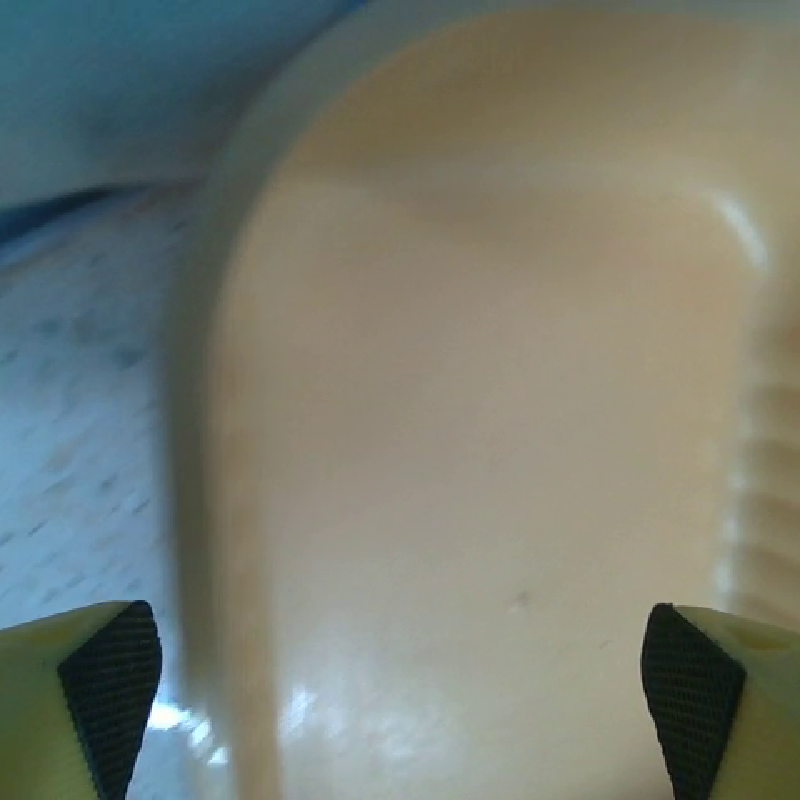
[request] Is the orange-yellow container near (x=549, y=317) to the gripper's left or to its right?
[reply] right
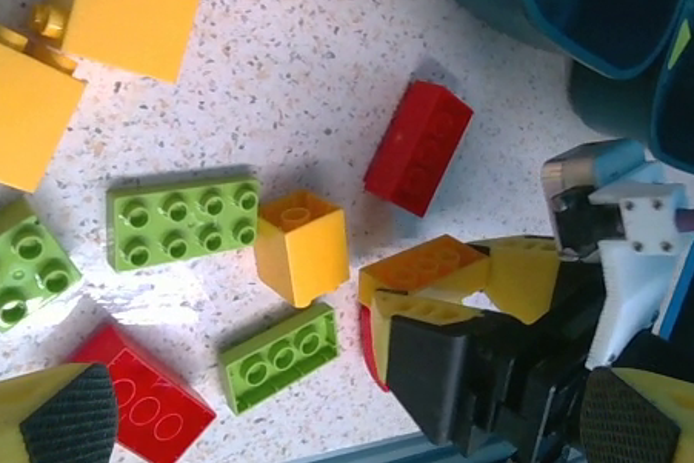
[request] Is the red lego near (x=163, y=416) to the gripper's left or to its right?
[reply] left
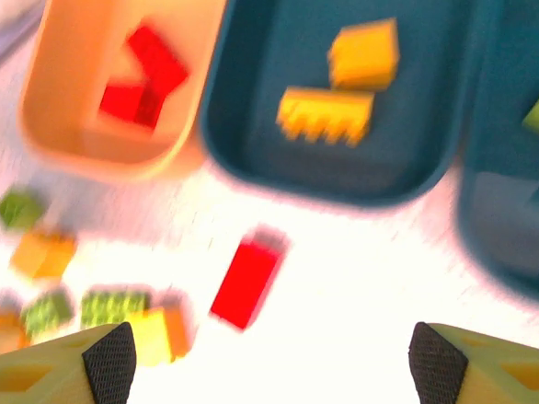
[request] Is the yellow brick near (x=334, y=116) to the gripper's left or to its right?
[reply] right
